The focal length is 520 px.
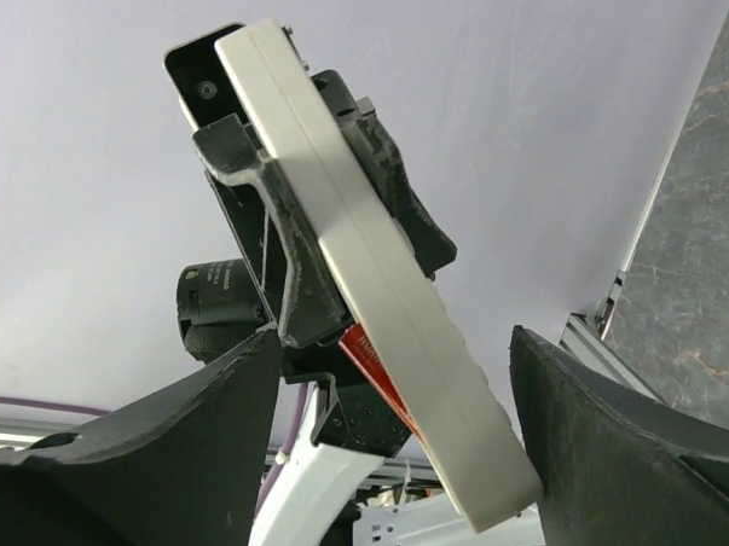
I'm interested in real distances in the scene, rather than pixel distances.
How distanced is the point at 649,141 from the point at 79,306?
2.460ft

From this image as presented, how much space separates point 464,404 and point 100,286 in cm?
64.7

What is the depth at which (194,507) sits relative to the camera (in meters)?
0.090

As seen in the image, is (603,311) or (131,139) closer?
(131,139)

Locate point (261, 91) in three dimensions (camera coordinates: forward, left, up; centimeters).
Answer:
(14.7, 2.8, 5.0)

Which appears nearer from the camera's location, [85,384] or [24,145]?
[24,145]

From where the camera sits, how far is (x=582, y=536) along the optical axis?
3.56 inches

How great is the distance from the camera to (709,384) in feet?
1.557

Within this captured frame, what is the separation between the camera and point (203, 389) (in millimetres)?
100

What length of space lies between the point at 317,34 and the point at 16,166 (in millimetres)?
365

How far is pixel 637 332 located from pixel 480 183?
10.25 inches

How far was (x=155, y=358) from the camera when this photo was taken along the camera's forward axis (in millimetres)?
707

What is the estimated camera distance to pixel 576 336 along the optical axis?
71.2 cm

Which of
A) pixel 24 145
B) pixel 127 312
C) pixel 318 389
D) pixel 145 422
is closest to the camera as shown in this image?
pixel 145 422

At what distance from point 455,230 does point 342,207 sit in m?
0.558

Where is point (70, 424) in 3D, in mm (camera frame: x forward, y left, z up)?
(726, 395, -205)

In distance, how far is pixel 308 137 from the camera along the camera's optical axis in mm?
141

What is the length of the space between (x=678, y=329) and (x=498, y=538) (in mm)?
288

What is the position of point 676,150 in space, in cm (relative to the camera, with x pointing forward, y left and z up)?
(57.5, -35.8, 14.1)

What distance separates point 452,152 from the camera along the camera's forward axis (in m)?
0.637

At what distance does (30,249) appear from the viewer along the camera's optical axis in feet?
2.104

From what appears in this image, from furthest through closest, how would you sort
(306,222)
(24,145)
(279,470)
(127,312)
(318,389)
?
(127,312) → (24,145) → (279,470) → (318,389) → (306,222)

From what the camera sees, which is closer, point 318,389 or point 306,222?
point 306,222
